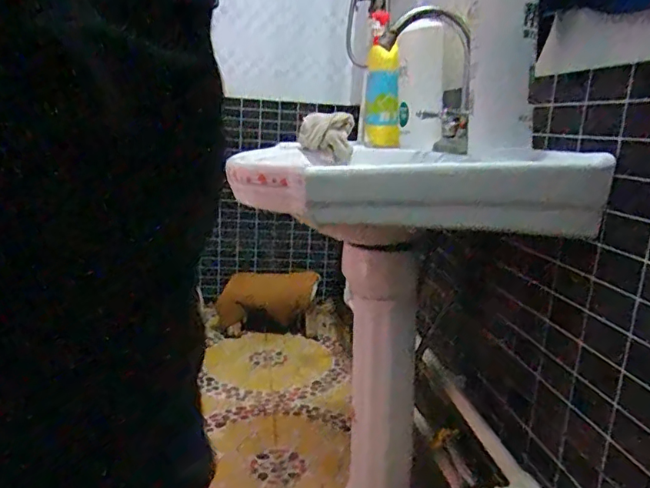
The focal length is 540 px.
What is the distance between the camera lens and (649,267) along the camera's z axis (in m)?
0.544

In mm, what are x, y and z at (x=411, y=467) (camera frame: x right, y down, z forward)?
(161, 414, 992)

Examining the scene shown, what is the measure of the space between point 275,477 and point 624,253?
91.8cm

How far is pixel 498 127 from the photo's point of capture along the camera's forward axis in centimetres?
62.8

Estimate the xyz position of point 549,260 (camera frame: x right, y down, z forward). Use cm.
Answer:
(29.2, 2.2, 69.5)

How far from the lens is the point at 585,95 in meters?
0.657

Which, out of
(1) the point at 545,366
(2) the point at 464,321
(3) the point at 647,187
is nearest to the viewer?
(3) the point at 647,187

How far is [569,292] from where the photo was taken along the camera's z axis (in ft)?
2.210

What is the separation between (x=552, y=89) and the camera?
706 millimetres

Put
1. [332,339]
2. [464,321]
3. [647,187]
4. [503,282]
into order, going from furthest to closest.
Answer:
[332,339] > [464,321] > [503,282] > [647,187]

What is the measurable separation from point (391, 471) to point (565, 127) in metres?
0.675

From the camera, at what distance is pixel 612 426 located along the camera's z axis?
1.927ft

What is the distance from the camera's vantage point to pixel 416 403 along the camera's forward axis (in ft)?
3.218

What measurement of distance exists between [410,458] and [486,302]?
36.0cm

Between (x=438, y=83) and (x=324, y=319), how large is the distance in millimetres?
1243

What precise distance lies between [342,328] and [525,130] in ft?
4.789

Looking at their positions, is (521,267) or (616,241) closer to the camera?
(616,241)

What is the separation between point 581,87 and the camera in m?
0.659

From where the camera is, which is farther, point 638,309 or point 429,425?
point 429,425

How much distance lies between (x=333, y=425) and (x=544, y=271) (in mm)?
922

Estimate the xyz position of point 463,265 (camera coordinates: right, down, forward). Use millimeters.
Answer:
(223, 34, 861)

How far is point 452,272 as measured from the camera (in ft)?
2.890

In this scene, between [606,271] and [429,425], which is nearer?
[606,271]
